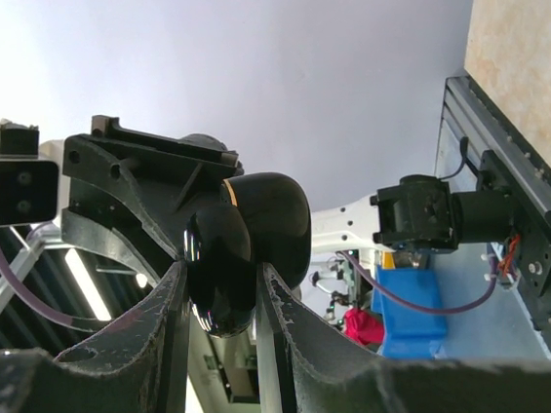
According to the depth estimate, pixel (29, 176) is 9.5 inches from the camera.
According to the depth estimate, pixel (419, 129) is 31.5 inches from the camera.
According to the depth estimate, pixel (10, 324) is 93.5 inches from the camera.
